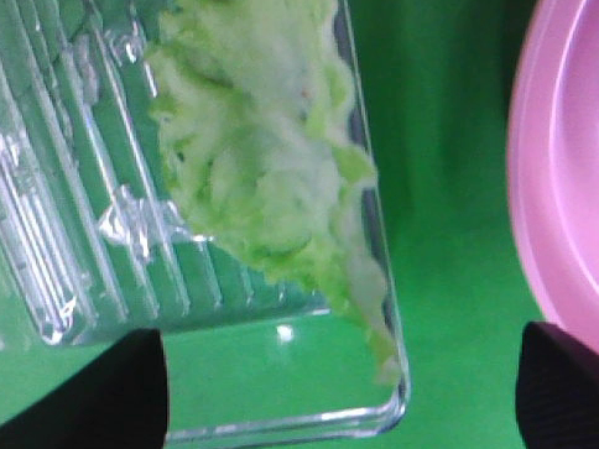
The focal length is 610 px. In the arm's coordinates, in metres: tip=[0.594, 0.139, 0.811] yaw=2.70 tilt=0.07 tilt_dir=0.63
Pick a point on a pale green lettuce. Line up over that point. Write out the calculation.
Pale green lettuce: pixel (269, 177)
Spot straight below the gripper: (344, 209)
Offset right in the image ≈ -0.023 m
Offset up in the image ≈ 0.012 m
Image right, in the arm's axes = (cos(yaw), sin(yaw)) = (cos(2.70), sin(2.70)) = (-0.904, 0.427)
Image up, in the arm's axes = (-sin(yaw), cos(yaw)) = (-0.427, -0.904)
Move = offset right × image right + offset up × image up = -0.023 × (-0.904, 0.427) + 0.012 × (-0.427, -0.904) = (0.016, -0.021) m
Target = tip + move = (0.594, 0.139) + (0.016, -0.021) = (0.610, 0.118) m
Length of the move = √(0.016² + (-0.021)²) = 0.026 m
Lined up before moving (within 0.02 m)? 0.026 ≥ 0.02, so no
